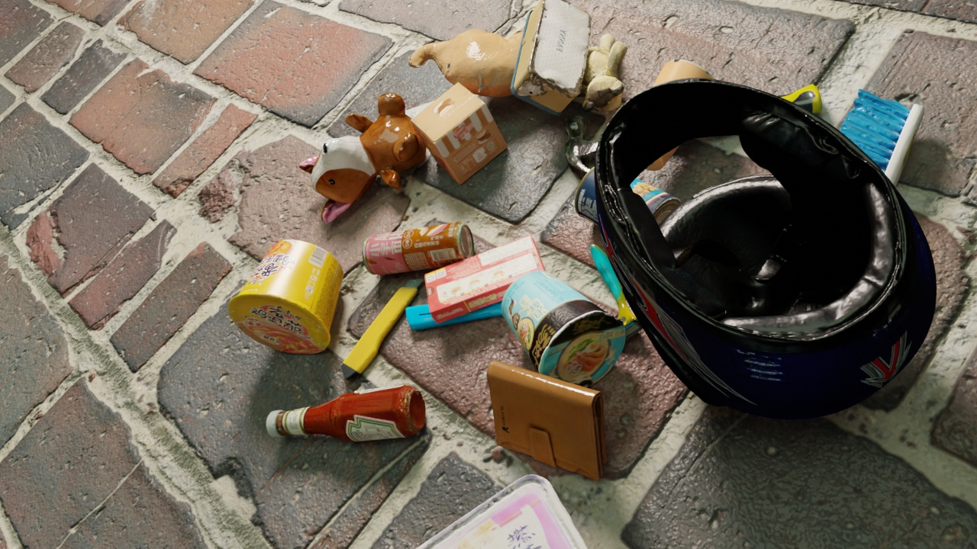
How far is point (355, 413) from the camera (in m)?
0.827
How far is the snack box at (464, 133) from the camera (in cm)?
102.4
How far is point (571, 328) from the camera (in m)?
0.739
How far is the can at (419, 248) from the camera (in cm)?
95.7
